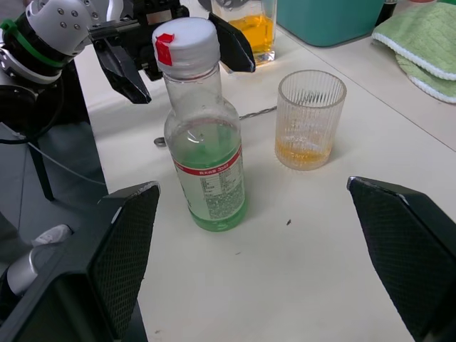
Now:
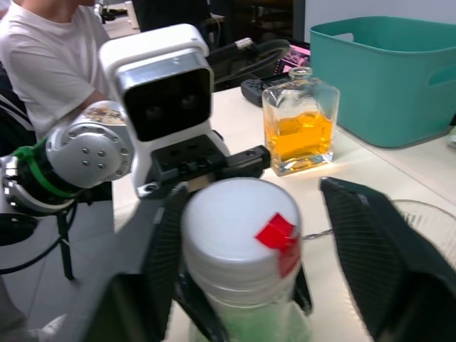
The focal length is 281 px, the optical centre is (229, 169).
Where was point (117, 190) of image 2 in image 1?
[87, 92]
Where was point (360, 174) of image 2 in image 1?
[297, 69]
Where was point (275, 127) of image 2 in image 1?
hidden
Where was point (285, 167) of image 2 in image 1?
hidden
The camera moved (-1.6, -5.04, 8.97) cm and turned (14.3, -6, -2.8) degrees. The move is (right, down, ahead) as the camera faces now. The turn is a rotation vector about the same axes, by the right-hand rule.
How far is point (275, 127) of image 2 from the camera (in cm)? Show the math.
In image 1: hidden, so can't triangulate
Estimated depth ≈ 37.3 cm
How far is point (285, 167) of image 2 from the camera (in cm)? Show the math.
In image 1: hidden, so can't triangulate
Estimated depth ≈ 40.7 cm
